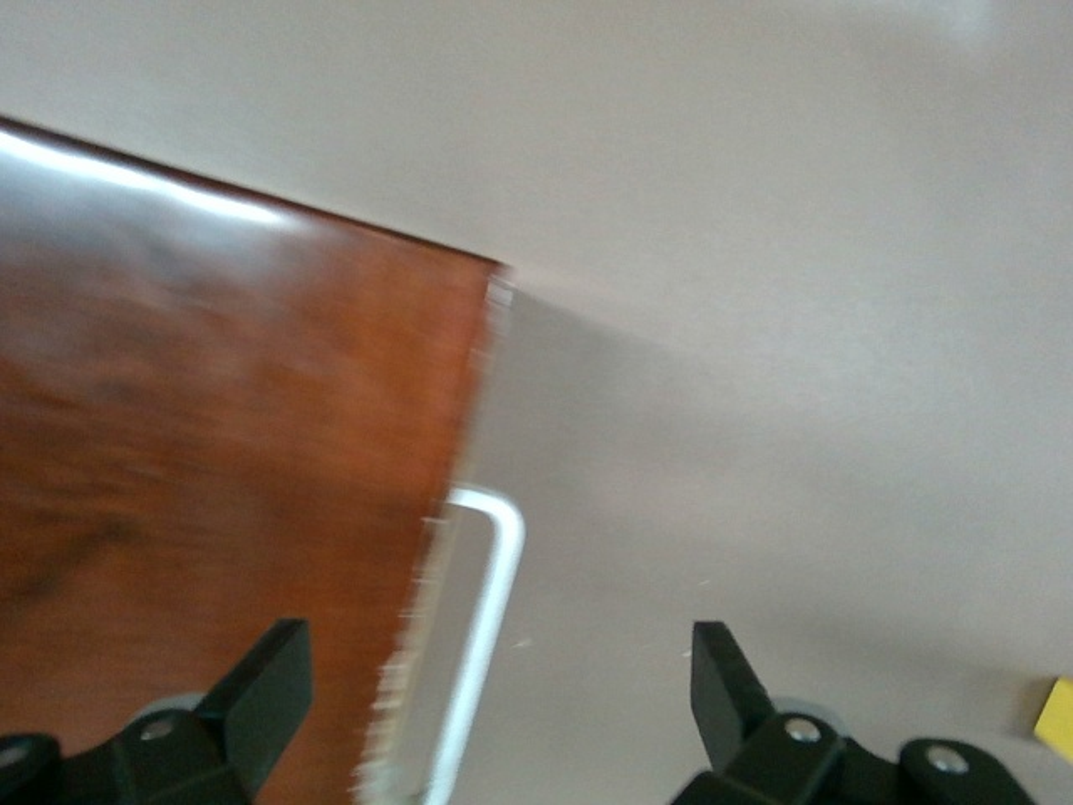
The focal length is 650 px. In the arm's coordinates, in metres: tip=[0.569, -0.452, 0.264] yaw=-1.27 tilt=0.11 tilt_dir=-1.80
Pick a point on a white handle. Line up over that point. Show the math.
White handle: at (482, 638)
Spot straight below the gripper: (486, 446)
Error right in the image ≈ -0.009 m
Error up in the image ≈ -0.137 m
Image right, in the arm's axes = (cos(yaw), sin(yaw)) = (cos(-1.27), sin(-1.27)) = (0.296, -0.955)
Image up, in the arm's axes = (-sin(yaw), cos(yaw)) = (0.955, 0.296)
Move = error right · image right + error up · image up = -0.009 · (0.296, -0.955) + (-0.137) · (0.955, 0.296) = (-0.133, -0.032) m
New position = tip + move = (0.569, -0.452) + (-0.133, -0.032) = (0.436, -0.484) m
Distance to move = √((-0.133)² + (-0.032)²) = 0.137 m
Lined up to begin with (within 0.02 m)? 0.137 ≥ 0.02, so no
